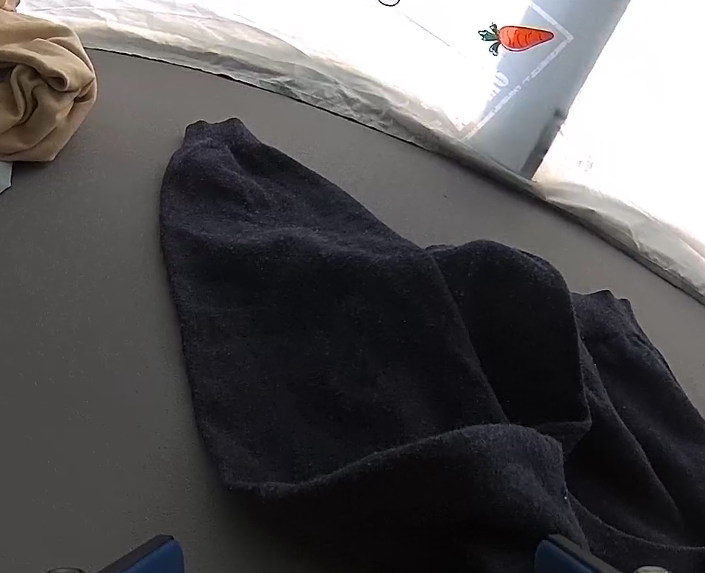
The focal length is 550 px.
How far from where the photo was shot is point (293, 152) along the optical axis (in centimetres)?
54.6

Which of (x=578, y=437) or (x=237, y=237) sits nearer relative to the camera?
(x=578, y=437)

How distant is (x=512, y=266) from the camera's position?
1.161ft

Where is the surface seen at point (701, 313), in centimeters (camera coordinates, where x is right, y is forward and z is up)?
(43.0, 58.5, -1.1)

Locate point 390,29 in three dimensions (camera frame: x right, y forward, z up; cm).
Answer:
(4.1, 57.2, 29.3)

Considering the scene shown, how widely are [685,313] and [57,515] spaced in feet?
2.137

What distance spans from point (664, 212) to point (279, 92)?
1.560 ft

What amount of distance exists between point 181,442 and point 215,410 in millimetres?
28

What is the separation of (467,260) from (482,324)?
0.146ft

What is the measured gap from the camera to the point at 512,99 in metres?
0.571

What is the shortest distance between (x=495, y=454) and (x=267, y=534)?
0.445ft

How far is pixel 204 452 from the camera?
302 mm

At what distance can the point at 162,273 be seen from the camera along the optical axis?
390 mm

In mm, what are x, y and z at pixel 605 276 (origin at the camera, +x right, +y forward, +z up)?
(274, 560, 21)

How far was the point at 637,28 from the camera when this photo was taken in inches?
18.15

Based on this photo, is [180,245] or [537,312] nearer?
[537,312]

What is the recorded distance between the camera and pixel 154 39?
0.647 metres

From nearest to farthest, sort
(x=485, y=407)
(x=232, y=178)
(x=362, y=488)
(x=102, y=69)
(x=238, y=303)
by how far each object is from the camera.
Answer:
(x=362, y=488) < (x=485, y=407) < (x=238, y=303) < (x=232, y=178) < (x=102, y=69)

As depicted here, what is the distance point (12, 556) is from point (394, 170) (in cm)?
48.8

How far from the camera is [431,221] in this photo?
524 millimetres

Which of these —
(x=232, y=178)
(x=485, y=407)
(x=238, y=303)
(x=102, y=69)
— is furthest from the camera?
(x=102, y=69)

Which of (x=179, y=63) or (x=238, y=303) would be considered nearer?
(x=238, y=303)

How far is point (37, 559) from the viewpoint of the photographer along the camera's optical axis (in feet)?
0.750
